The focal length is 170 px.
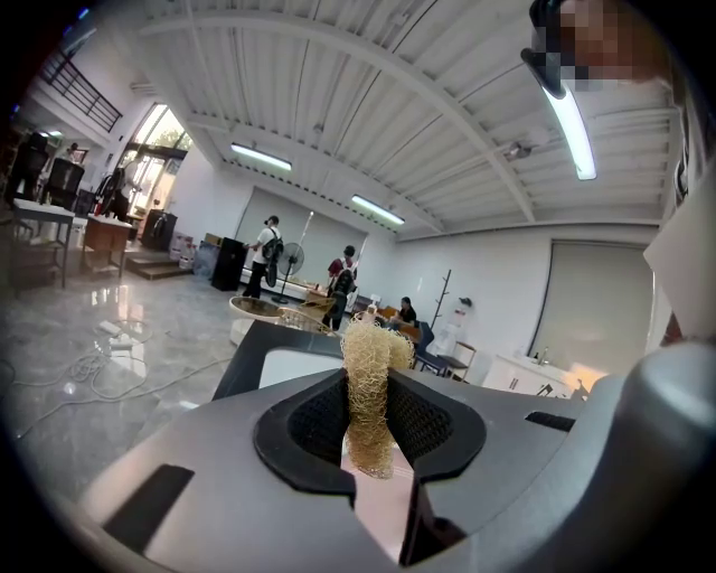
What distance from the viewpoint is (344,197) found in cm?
400.1

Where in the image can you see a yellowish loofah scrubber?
[367,391]

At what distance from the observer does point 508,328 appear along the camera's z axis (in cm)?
205.6

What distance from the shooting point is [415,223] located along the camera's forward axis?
4.14 meters

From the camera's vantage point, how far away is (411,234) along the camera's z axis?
15.150ft

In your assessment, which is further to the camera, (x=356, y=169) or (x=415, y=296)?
(x=415, y=296)

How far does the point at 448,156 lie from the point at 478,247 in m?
1.86

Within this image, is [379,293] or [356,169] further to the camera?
[379,293]

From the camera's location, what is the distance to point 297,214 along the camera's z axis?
423.7 centimetres

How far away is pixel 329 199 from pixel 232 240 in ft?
8.91

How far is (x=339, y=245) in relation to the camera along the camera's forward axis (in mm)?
4717

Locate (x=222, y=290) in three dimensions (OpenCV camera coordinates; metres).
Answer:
(-2.871, 0.095, 2.847)

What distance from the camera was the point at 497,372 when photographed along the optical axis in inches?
62.27

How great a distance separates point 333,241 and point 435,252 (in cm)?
272.3

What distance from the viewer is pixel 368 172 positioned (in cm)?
269.8

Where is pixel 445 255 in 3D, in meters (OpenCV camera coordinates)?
(1.820, -0.671, 3.542)

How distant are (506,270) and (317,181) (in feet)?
13.99

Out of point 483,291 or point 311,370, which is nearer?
point 311,370
